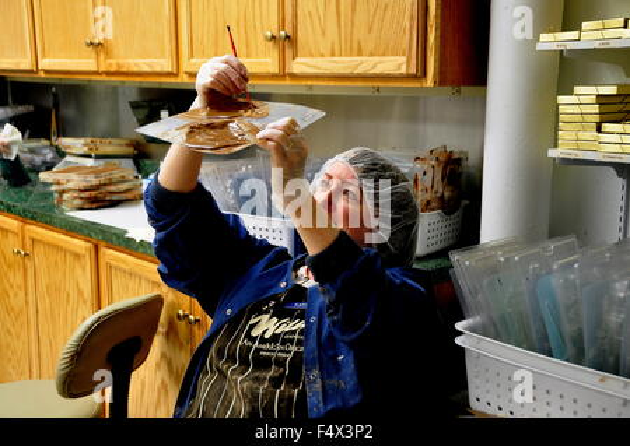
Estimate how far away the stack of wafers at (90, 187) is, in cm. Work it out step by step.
Opposite edges: (40, 181), (138, 176)
True span ≈ 36.8 cm
Apparent span = √((138 - 40)² + (181 - 176)²) = 98 px
Focal length ≈ 680 px
Distance = focal length × true span / apparent span = 680 × 36.8 / 98 = 255.3 cm
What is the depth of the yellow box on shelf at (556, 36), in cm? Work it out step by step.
Opposite edges: (538, 37), (580, 35)
True span ≈ 8.0 cm
Apparent span = √((580 - 538)² + (37 - 35)²) = 42 px
Distance = focal length × true span / apparent span = 680 × 8.0 / 42 = 129.5 cm
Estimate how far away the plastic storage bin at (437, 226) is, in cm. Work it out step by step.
Opposite edges: (466, 202), (416, 257)
True span ≈ 19.4 cm
Apparent span = √((466 - 416)² + (257 - 202)²) = 74 px
Distance = focal length × true span / apparent span = 680 × 19.4 / 74 = 178.3 cm
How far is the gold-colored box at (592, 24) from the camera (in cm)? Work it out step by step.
Opposite edges: (581, 26), (602, 24)
True span ≈ 4.1 cm
Apparent span = √((602 - 581)² + (26 - 24)²) = 21 px
Distance = focal length × true span / apparent span = 680 × 4.1 / 21 = 132.8 cm
